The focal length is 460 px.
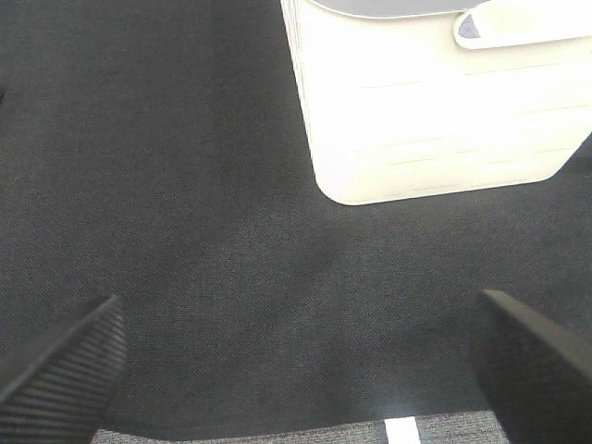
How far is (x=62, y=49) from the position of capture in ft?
1.725

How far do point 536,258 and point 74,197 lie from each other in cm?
39.2

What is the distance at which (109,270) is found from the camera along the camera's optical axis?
0.372 m

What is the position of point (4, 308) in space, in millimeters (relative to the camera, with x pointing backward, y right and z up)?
(-355, -222, -78)

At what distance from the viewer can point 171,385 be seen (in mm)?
322

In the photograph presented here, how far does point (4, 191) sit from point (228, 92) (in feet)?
0.746

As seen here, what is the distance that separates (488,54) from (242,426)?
0.274m

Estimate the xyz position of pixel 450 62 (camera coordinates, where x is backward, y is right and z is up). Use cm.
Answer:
(-26.1, 8.7, 8.0)

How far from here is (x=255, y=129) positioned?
454 mm

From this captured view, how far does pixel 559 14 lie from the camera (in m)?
0.413

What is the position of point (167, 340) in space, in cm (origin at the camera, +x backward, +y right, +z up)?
(-34.0, -9.4, -9.8)

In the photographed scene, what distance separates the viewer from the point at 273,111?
0.468m

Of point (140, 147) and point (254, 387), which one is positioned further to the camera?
point (140, 147)

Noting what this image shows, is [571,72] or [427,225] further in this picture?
[427,225]

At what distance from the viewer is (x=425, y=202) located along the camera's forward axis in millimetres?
404

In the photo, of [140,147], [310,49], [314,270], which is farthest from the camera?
[140,147]

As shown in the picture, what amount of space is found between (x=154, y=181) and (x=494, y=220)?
29.9cm

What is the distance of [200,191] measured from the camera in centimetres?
41.4

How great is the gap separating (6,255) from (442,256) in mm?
353

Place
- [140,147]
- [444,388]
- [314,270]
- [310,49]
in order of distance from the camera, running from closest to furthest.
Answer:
1. [310,49]
2. [444,388]
3. [314,270]
4. [140,147]

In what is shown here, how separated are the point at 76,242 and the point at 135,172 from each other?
8.1 centimetres

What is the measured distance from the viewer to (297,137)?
1.471 ft

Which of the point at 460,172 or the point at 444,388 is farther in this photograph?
the point at 460,172
